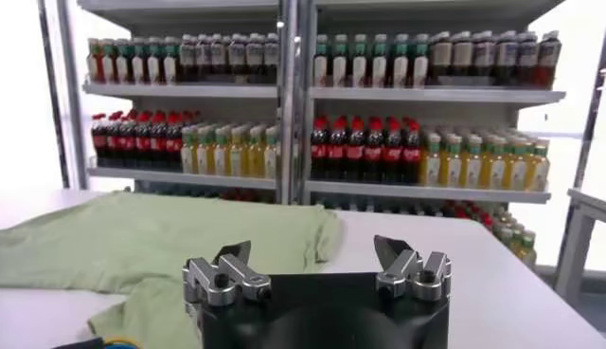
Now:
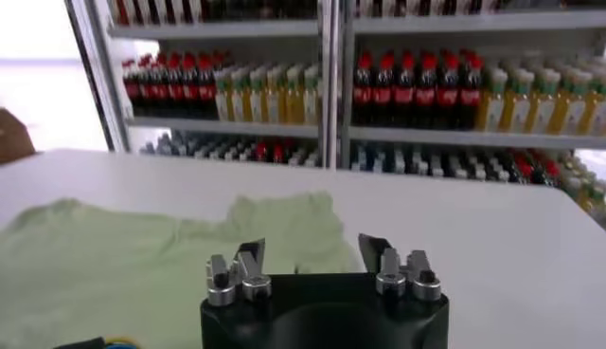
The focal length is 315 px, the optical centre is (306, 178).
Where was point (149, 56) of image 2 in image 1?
[120, 112]
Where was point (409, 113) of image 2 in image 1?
[360, 168]
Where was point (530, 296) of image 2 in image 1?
hidden
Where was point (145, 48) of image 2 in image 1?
[118, 106]
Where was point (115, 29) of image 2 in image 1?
[90, 85]
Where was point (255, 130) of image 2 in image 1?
[217, 181]
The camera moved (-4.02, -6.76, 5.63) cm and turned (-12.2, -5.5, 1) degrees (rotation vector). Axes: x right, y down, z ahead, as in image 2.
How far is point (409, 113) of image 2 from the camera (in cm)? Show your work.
Match in image 1: (360, 168)
Lens distortion: small
Corrected for the turn = (360, 168) rotated by (12.2, 5.5, -1) degrees = (393, 97)
Parallax in x = 393 − 409 = -16 px
Pixels from centre = 393 − 306 = 87 px
Depth = (focal length × move right − pixels from centre × move ahead) / parallax = (315 × (-4.02) − 87 × 5.63) / (-16) = (-1266.3 − 489.81) / (-16) = -1756.11 / (-16) = 109.8 cm
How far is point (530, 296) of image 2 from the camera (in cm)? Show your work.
Match in image 1: hidden, so can't triangulate
Depth ≈ 35.3 cm
